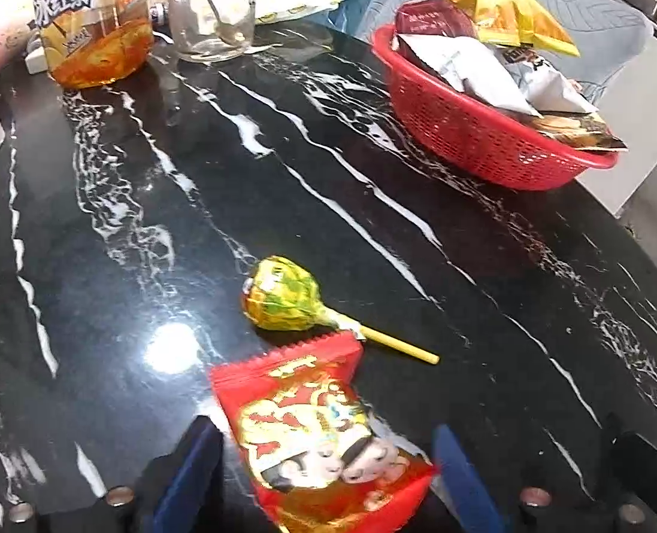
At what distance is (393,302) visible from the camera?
0.154 meters

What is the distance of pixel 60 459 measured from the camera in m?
0.096

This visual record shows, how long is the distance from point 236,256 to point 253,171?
5.9 cm

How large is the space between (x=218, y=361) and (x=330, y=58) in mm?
290

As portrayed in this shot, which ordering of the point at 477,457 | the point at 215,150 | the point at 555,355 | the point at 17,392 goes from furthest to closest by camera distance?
the point at 215,150, the point at 555,355, the point at 17,392, the point at 477,457

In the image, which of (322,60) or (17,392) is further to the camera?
(322,60)

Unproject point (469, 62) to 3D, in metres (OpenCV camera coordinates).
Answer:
(0.074, -0.112, 0.165)

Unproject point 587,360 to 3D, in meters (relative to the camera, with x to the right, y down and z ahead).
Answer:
(0.134, 0.042, 0.150)

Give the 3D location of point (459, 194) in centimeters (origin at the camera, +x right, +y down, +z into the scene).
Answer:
(7.6, -4.4, 20.5)

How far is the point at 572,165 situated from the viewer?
162 millimetres

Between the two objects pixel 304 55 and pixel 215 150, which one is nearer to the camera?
pixel 215 150

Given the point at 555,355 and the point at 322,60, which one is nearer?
the point at 555,355

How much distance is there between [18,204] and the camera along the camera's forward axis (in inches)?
6.56

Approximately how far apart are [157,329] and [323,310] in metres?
0.066

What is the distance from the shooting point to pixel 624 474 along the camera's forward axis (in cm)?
7.9

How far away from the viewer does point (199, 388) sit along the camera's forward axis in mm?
122

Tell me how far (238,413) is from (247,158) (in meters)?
0.143

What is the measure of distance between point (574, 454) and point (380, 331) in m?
0.107

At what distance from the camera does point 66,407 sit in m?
0.108

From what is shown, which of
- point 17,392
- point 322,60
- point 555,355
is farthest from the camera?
point 322,60

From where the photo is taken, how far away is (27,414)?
0.103 meters

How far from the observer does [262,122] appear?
0.732 ft

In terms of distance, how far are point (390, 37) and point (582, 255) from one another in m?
0.181
